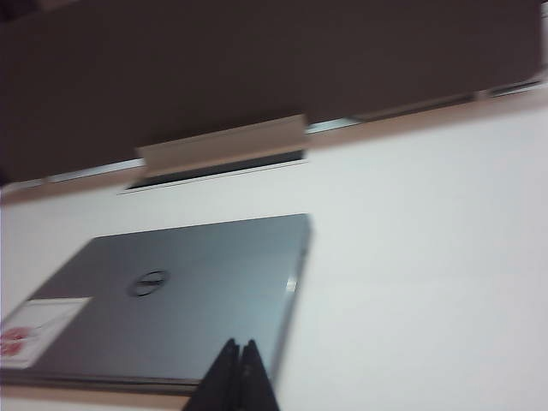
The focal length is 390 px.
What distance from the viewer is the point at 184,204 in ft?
2.112

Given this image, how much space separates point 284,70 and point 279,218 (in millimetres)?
356

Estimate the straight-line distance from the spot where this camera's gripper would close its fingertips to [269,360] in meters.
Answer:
0.210

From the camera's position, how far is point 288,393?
278 mm

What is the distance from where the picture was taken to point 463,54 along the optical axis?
2.159ft

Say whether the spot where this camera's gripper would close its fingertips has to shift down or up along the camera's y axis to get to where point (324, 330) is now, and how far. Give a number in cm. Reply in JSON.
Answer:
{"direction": "down", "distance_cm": 6.7}

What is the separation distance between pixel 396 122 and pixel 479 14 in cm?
20.8

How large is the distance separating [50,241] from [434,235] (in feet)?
1.964

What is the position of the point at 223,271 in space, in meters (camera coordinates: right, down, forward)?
(-0.058, 0.070, 0.404)

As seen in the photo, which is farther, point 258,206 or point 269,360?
point 258,206

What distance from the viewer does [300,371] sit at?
292 millimetres

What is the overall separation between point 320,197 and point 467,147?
22.1 centimetres

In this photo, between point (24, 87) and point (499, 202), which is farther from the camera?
point (24, 87)

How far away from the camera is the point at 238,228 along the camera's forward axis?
1.568 feet

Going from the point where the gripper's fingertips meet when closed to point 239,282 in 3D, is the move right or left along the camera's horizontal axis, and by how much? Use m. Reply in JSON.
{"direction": "left", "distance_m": 0.030}

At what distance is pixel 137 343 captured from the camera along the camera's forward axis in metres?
0.343

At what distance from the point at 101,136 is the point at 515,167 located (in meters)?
0.794

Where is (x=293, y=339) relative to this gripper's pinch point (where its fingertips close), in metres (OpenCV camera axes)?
(0.021, 0.074, 0.225)

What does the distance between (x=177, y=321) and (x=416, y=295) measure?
212mm

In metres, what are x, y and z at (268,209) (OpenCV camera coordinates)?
(-0.015, 0.007, 0.544)

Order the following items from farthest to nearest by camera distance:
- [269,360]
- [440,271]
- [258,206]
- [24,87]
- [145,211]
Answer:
[24,87] > [145,211] > [258,206] > [440,271] > [269,360]

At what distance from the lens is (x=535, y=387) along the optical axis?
0.236m

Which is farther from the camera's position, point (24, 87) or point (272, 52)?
point (24, 87)

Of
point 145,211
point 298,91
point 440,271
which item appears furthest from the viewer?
point 298,91

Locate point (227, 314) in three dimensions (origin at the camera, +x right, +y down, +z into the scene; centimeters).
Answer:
(-4.6, 9.8, 34.5)

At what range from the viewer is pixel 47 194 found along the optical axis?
907 mm

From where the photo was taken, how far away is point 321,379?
0.922ft
